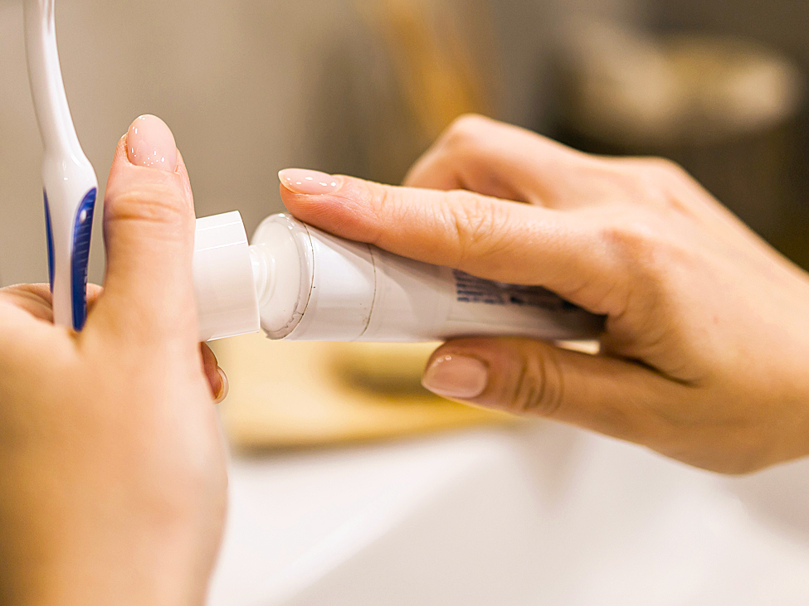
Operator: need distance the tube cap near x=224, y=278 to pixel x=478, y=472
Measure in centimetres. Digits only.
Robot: 19.3
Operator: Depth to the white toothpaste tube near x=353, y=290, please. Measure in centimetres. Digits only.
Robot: 29.4
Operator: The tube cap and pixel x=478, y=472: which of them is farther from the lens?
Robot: pixel x=478, y=472
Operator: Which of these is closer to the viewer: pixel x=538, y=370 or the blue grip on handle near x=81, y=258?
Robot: blue grip on handle near x=81, y=258
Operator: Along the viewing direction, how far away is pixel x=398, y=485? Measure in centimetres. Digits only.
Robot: 42.5
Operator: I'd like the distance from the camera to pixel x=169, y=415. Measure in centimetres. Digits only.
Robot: 23.8
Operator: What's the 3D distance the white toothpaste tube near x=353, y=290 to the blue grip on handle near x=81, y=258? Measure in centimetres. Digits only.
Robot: 6.4
